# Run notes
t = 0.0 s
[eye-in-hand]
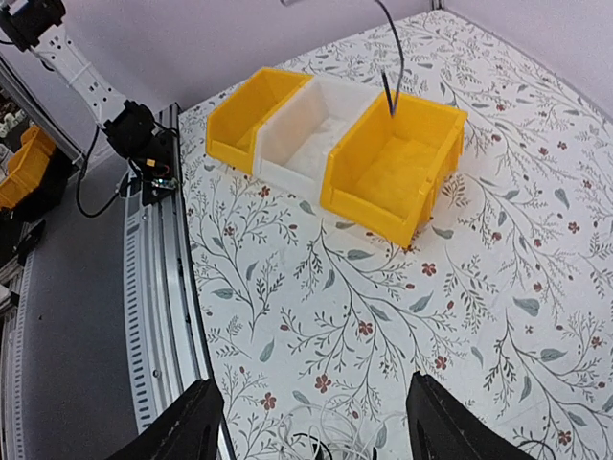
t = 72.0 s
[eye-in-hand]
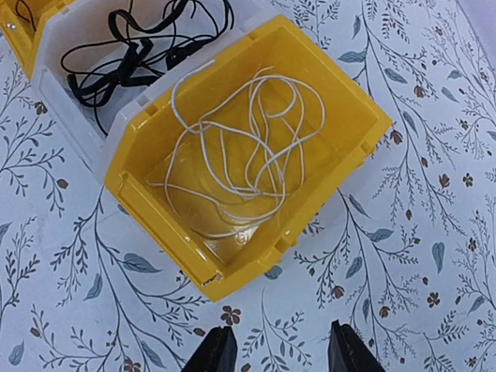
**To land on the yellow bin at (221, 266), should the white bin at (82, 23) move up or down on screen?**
down

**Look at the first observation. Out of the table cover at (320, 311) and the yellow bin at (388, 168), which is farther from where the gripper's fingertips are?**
yellow bin

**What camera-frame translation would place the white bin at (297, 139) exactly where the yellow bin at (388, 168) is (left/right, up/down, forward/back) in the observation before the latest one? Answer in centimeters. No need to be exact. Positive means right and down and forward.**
(+12, +5, -6)

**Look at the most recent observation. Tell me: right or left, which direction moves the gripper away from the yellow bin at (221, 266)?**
right

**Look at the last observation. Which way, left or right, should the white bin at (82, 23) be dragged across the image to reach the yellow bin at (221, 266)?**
right

